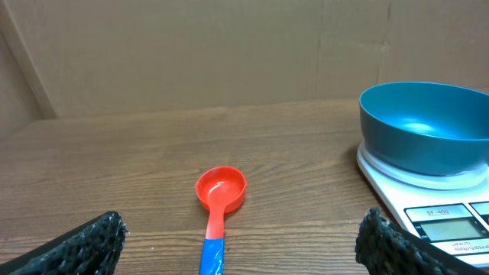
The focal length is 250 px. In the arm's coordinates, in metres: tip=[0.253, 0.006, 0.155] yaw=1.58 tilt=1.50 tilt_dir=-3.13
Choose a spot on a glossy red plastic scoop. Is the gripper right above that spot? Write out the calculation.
Glossy red plastic scoop: at (221, 184)
Going straight down, the gripper lands: below the image
Error right in the image ≈ -0.042 m
Error up in the image ≈ 0.198 m
Image right, in the arm's axes = (cos(yaw), sin(yaw)) = (cos(1.58), sin(1.58)) = (-0.009, 1.000)
Image up, in the arm's axes = (-sin(yaw), cos(yaw)) = (-1.000, -0.009)
Move = error right × image right + error up × image up = -0.042 × (-0.009, 1.000) + 0.198 × (-1.000, -0.009) = (-0.198, -0.044) m
New position = tip + move = (0.253, 0.006) + (-0.198, -0.044) = (0.055, -0.038) m
Distance to move = √((-0.198)² + (-0.044)²) = 0.203 m
Lined up (within 0.02 m)? 0.203 ≥ 0.02, so no
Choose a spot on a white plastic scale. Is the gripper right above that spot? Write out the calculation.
White plastic scale: at (437, 205)
Going straight down, the gripper lands: below the image
Error right in the image ≈ 0.205 m
Error up in the image ≈ 0.134 m
Image right, in the arm's axes = (cos(yaw), sin(yaw)) = (cos(1.58), sin(1.58)) = (-0.009, 1.000)
Image up, in the arm's axes = (-sin(yaw), cos(yaw)) = (-1.000, -0.009)
Move = error right × image right + error up × image up = 0.205 × (-0.009, 1.000) + 0.134 × (-1.000, -0.009) = (-0.136, 0.204) m
New position = tip + move = (0.253, 0.006) + (-0.136, 0.204) = (0.117, 0.210) m
Distance to move = √((-0.136)² + 0.204²) = 0.245 m
Lined up (within 0.02 m)? 0.245 ≥ 0.02, so no
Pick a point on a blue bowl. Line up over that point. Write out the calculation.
Blue bowl: at (425, 118)
Going straight down, the gripper lands: below the image
Error right in the image ≈ 0.267 m
Error up in the image ≈ 0.274 m
Image right, in the arm's axes = (cos(yaw), sin(yaw)) = (cos(1.58), sin(1.58)) = (-0.009, 1.000)
Image up, in the arm's axes = (-sin(yaw), cos(yaw)) = (-1.000, -0.009)
Move = error right × image right + error up × image up = 0.267 × (-0.009, 1.000) + 0.274 × (-1.000, -0.009) = (-0.276, 0.265) m
New position = tip + move = (0.253, 0.006) + (-0.276, 0.265) = (-0.023, 0.271) m
Distance to move = √((-0.276)² + 0.265²) = 0.383 m
Lined up already (within 0.02 m)? 0.383 ≥ 0.02, so no
